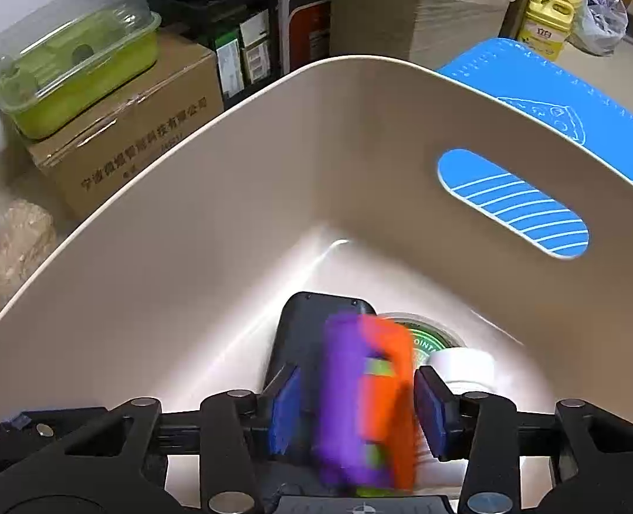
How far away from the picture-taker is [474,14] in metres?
0.847

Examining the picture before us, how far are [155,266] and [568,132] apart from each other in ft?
1.157

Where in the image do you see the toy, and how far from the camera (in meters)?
[366,402], 0.152 meters

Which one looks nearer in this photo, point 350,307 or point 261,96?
point 261,96

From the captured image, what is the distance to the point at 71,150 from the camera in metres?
0.673

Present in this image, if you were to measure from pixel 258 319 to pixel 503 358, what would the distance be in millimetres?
140

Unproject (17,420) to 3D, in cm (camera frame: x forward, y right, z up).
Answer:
(12.7, -11.4, -5.8)

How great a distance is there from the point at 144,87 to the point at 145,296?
27.93 inches

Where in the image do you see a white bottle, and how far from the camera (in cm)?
(463, 364), 17.1 cm

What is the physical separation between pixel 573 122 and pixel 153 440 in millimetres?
411

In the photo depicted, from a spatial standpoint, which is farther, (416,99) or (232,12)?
(232,12)

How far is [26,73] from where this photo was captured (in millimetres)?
611

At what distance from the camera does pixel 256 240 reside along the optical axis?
0.221 m

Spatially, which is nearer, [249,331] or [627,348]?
[627,348]

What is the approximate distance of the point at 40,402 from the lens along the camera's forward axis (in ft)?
0.465

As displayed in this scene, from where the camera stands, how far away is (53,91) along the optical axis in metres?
0.622

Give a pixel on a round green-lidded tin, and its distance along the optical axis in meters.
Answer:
[427,339], 0.223 meters

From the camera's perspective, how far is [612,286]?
6.72 inches

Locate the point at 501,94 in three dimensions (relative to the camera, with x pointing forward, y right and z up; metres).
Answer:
(0.359, 0.167, 0.153)

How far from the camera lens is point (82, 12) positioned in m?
0.644
